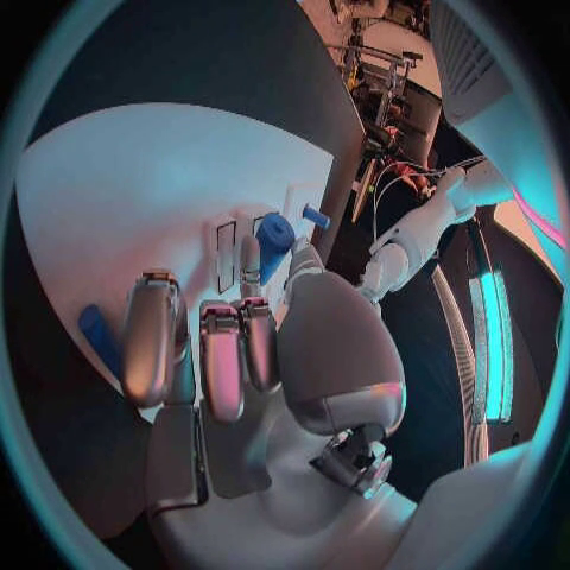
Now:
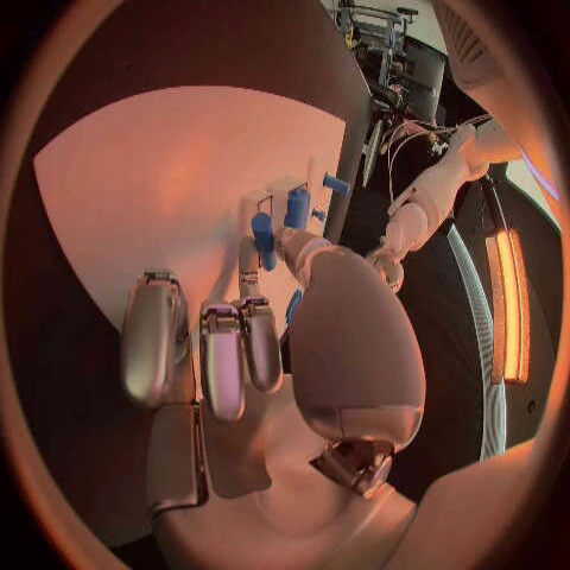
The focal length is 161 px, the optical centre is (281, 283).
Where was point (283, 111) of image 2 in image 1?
[258, 135]
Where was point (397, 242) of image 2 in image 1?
[376, 282]
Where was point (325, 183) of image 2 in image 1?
[306, 215]
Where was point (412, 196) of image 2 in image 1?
[395, 237]
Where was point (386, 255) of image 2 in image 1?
[365, 294]
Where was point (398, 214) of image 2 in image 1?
[379, 253]
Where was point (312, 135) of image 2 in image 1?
[293, 164]
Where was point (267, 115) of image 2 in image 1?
[239, 138]
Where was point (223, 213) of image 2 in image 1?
[181, 233]
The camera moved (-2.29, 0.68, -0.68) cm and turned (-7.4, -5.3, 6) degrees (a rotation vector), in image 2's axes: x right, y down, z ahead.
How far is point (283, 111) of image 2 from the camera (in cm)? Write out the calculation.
Same point in image 1: (258, 135)
Lens distortion: too large to triangulate
Estimated depth ≈ 11.1 cm
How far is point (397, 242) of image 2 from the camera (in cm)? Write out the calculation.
Same point in image 1: (376, 282)
Lens distortion: too large to triangulate
Estimated depth ≈ 31.1 cm
